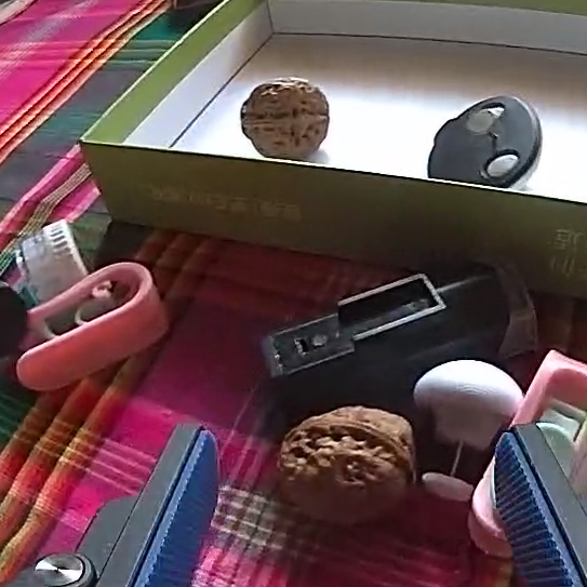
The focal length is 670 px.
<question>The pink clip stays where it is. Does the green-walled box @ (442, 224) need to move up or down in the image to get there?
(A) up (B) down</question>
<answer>B</answer>
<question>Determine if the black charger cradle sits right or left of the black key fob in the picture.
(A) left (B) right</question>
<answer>A</answer>
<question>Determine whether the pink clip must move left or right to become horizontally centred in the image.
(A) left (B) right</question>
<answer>B</answer>
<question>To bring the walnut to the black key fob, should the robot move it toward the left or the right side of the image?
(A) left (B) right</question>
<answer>B</answer>
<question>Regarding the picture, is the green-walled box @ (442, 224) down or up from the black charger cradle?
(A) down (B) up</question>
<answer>B</answer>
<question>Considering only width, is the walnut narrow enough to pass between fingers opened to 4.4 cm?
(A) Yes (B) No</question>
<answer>A</answer>
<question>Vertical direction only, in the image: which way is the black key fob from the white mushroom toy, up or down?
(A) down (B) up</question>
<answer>B</answer>
